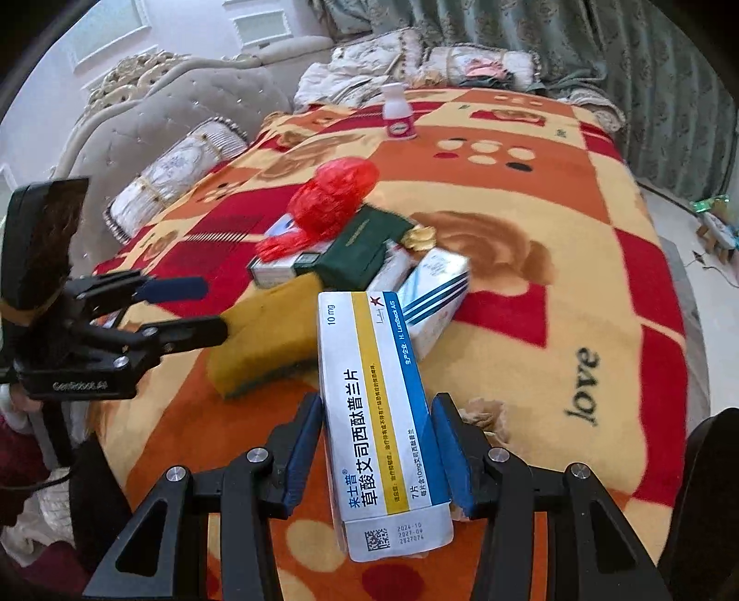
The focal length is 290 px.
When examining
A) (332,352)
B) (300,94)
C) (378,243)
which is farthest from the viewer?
(300,94)

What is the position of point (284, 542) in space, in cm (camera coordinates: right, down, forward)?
(-5.0, 12.3, 12.4)

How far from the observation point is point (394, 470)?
0.313 ft

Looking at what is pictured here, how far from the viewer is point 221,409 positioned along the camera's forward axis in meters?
0.186

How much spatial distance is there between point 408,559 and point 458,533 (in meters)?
0.029

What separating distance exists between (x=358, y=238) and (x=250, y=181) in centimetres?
38.3

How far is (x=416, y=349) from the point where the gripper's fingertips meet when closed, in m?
0.048

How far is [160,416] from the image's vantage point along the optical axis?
194mm

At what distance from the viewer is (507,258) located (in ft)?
0.681

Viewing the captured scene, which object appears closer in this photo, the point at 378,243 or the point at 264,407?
the point at 264,407

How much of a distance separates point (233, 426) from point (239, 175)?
74.2cm

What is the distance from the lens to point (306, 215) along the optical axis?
21.9cm

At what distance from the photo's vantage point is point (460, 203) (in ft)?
0.859

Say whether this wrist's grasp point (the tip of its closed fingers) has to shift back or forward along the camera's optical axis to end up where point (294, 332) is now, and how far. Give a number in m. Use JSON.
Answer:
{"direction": "forward", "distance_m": 0.047}

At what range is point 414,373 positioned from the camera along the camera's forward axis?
0.125 metres

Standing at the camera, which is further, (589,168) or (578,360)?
(589,168)

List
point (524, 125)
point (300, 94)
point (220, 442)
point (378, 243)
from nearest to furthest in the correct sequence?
point (220, 442) < point (378, 243) < point (524, 125) < point (300, 94)

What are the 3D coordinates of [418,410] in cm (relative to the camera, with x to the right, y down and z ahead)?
(1.9, 3.4, 11.3)

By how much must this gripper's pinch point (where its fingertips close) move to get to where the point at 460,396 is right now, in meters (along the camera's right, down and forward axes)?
(0.050, 0.003, 0.027)

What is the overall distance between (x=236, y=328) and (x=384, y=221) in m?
0.146

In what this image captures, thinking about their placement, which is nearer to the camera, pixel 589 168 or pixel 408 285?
pixel 408 285

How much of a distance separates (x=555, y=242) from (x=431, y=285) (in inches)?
5.50

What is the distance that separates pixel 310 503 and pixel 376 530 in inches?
2.86

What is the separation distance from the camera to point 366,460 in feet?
0.319

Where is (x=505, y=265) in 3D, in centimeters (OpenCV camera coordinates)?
(10.6, -5.0, 20.4)

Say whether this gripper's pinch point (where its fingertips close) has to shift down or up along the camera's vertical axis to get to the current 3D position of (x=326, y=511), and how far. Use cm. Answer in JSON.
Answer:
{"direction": "down", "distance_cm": 6.5}

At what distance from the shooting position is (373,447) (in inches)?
3.96
